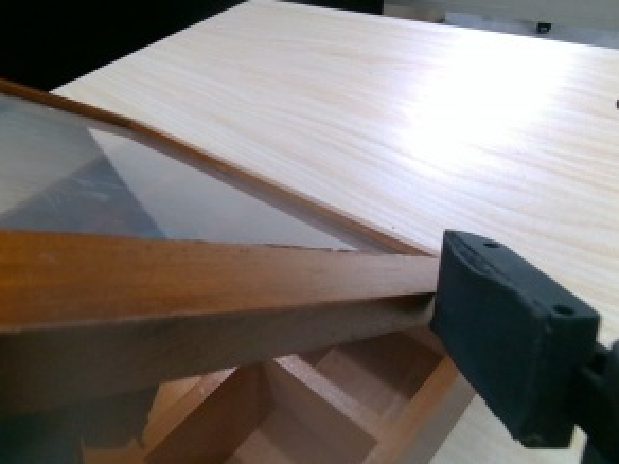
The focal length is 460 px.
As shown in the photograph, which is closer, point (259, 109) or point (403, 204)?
point (403, 204)

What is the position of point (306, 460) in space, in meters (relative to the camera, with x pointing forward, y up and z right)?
(0.193, -0.096, -0.002)

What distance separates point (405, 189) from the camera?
32.3 cm

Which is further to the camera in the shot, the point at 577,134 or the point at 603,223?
the point at 577,134

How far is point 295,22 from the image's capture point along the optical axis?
0.60m

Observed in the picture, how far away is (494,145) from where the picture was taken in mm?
348

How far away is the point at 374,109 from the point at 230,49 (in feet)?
0.81

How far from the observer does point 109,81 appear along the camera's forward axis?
1.785ft

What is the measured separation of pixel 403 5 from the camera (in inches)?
69.25

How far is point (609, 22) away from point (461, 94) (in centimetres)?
141.8

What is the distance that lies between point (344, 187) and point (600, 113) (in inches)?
7.90

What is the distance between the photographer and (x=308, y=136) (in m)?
0.39

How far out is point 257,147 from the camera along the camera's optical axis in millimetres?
388

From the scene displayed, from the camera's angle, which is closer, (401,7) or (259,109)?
(259,109)

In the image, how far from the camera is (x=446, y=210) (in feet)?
0.99

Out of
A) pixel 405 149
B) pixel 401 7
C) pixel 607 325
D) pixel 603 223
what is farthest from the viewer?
pixel 401 7

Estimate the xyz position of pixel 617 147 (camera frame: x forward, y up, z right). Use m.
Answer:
(0.330, 0.057, 0.207)

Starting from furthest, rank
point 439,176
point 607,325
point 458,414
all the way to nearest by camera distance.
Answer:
point 439,176 → point 607,325 → point 458,414

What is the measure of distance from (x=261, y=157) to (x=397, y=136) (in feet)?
0.36

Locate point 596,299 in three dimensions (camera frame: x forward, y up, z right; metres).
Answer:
(0.243, -0.034, 0.143)

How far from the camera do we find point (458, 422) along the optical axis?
20.4 cm

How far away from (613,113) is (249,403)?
0.34 metres

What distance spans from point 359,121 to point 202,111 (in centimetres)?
16.0
